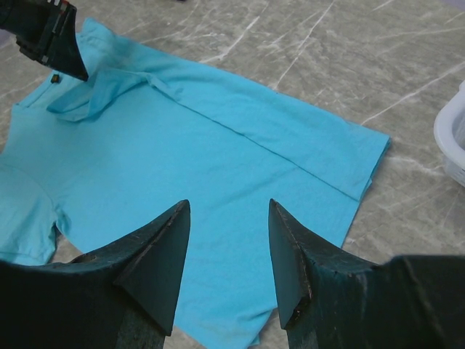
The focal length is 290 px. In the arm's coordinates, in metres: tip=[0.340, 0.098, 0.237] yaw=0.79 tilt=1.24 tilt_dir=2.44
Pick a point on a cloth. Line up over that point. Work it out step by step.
Cloth: pixel (162, 129)
Spot straight below the gripper: (278, 249)
Error right in the image: about -0.175 m
Error up in the image: about 0.188 m
Image right, in the arm's axes = (cos(yaw), sin(yaw)) = (cos(0.79), sin(0.79)) = (0.704, 0.710)
Image up, in the arm's axes = (-sin(yaw), cos(yaw)) = (-0.710, 0.704)
Move = error right * image right + error up * image up = -0.175 * (0.704, 0.710) + 0.188 * (-0.710, 0.704) = (-0.257, 0.008) m
Target = tip + move = (0.340, 0.098) + (-0.257, 0.008) = (0.083, 0.106) m
Distance to move = sqrt((-0.257)^2 + 0.008^2) = 0.257 m
Lined up already (within 0.02 m)? 0.257 >= 0.02, so no
